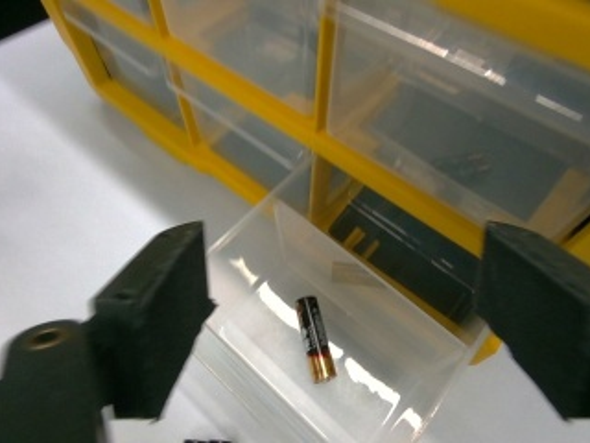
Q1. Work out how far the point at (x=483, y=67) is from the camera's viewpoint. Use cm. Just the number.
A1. 11.5

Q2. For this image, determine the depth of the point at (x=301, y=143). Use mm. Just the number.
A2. 214

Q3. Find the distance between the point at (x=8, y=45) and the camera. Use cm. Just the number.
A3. 43.6

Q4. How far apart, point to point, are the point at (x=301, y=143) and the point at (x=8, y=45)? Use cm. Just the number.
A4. 40.8

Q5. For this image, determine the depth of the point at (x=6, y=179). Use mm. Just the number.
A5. 341

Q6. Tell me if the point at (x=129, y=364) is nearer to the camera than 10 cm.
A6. Yep

